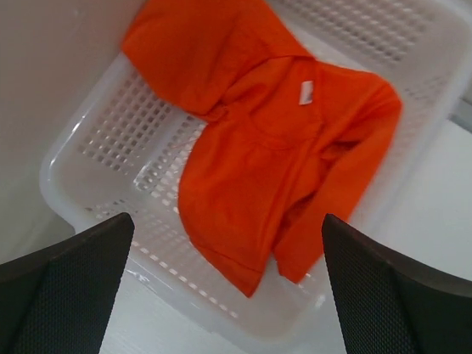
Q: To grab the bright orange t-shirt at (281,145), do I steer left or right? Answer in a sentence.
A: In the photo, the bright orange t-shirt at (281,145) is found to the right of the gripper.
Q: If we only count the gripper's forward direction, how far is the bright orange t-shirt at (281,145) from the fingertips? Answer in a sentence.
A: Depth-wise, along the approach, the bright orange t-shirt at (281,145) lies in front of the fingers by 16.1 cm.
